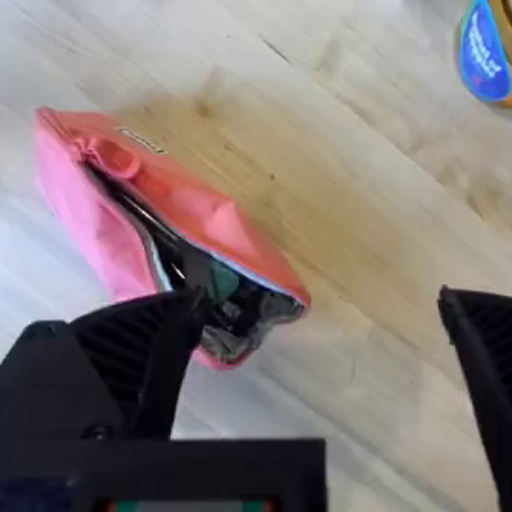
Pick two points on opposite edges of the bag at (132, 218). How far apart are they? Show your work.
Actual size ~ 20.4 cm
Edge pixels: (36, 147), (273, 323)
Apparent size = sqrt((273 - 36)**2 + (323 - 147)**2) = 295 px
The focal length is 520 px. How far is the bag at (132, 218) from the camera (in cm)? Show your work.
Depth = focal length * actual size / apparent size = 520 * 20.4 / 295 = 36.0 cm
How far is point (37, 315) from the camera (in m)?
0.394
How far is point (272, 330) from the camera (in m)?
0.427
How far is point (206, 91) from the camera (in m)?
0.443
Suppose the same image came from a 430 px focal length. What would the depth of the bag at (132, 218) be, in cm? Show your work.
Depth = focal length * actual size / apparent size = 430 * 20.4 / 295 = 29.7 cm
